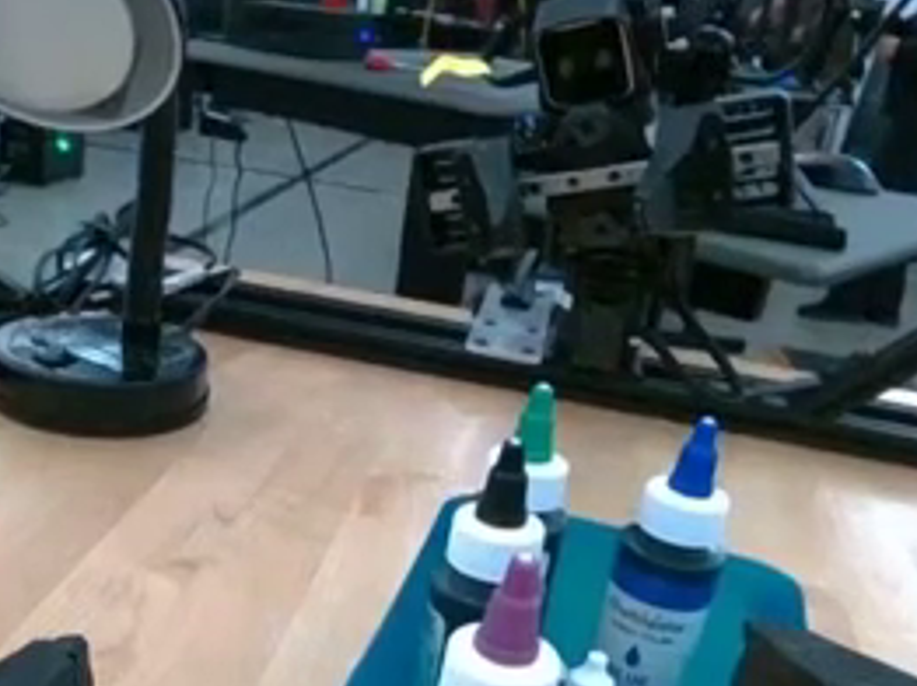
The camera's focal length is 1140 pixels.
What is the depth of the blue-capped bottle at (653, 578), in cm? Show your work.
Physical span ≈ 3.3 cm
Endpoints: (612, 567), (713, 596)
Span in pixels = sqrt((713 - 612)^2 + (596 - 567)^2) = 105 px
Distance from the camera = focal length * physical span / span in pixels = 1140 * 3.3 / 105 = 35.8 cm
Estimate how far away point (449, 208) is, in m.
0.59
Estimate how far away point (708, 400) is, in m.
0.74
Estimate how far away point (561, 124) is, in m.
0.56
